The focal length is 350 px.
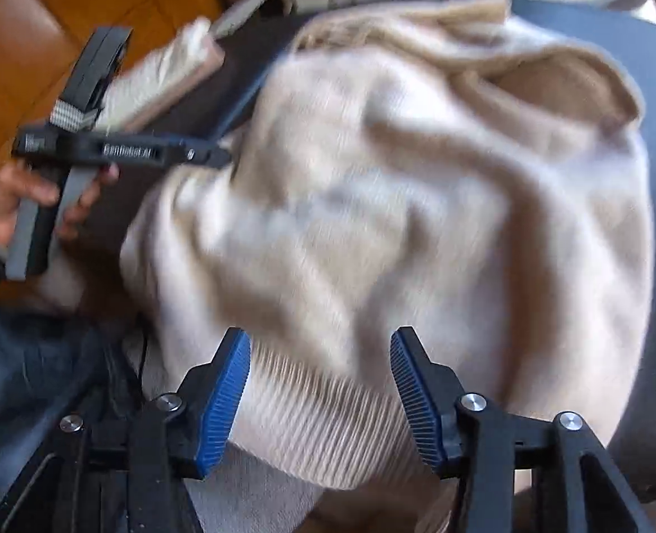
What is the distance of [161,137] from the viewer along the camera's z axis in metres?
0.205

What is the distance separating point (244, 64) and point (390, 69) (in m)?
0.339

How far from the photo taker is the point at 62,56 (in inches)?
30.12

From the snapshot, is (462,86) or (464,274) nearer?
(464,274)

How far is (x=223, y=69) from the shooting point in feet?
1.664

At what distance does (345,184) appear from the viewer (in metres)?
0.231

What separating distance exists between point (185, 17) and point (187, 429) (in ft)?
5.457

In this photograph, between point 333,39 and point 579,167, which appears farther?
point 333,39

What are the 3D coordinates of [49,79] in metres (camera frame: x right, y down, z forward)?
(-0.942, -0.618, 0.756)

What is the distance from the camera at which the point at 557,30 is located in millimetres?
280

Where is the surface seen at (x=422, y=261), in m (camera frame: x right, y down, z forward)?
(0.054, -0.003, 0.192)

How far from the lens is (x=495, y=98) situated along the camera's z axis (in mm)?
242

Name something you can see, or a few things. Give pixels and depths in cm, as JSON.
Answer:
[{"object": "sweater", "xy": [408, 209], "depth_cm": 20.6}]

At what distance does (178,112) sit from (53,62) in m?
0.860

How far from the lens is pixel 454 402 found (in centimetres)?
8.3

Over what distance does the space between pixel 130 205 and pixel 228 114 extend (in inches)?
7.05

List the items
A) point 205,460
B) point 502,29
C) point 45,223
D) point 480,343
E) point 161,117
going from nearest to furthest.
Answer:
point 205,460
point 480,343
point 45,223
point 502,29
point 161,117

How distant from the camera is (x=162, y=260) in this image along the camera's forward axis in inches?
9.14
